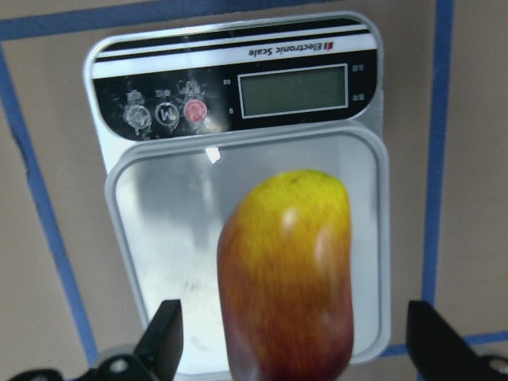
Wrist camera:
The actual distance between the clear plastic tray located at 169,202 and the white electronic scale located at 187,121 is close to 4.5 cm.
